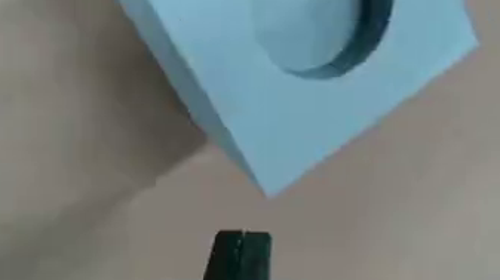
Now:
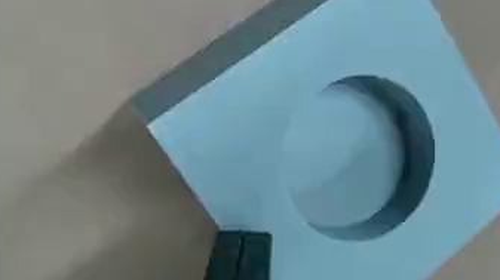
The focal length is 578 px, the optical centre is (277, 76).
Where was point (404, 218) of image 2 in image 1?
[359, 62]
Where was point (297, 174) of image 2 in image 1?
[257, 13]
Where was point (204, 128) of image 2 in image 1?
out of view
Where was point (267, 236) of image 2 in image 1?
on the gripper
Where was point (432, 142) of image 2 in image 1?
out of view
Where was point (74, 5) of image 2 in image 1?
out of view
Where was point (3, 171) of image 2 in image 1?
out of view
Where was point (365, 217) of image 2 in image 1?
[321, 62]
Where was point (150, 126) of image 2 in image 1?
out of view
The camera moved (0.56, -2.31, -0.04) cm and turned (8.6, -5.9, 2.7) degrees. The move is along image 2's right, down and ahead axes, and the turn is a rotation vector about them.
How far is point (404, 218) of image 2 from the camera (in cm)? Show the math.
In image 1: (359, 62)
Lens distortion: small
Without the rotation = (359, 62) rotated by (-8.6, 5.9, -2.7) degrees = (423, 144)
Disparity in y = 144 - 218 = -74 px
Pixels from centre = 144 - 76 = 68 px
Depth = (focal length * move down - pixels from centre * move ahead) / disparity = (578 * (-2.31) - 68 * (-0.04)) / (-74) = (-1335.18 - (-2.72)) / (-74) = -1332.46 / (-74) = 18.0 cm
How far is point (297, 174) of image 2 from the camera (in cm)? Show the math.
In image 1: (257, 13)
Lens distortion: small
Without the rotation = (257, 13) rotated by (-8.6, 5.9, -2.7) degrees = (316, 100)
Disparity in y = 100 - 174 = -74 px
Pixels from centre = 100 - 76 = 24 px
Depth = (focal length * move down - pixels from centre * move ahead) / disparity = (578 * (-2.31) - 24 * (-0.04)) / (-74) = (-1335.18 - (-0.96)) / (-74) = -1334.22 / (-74) = 18.0 cm
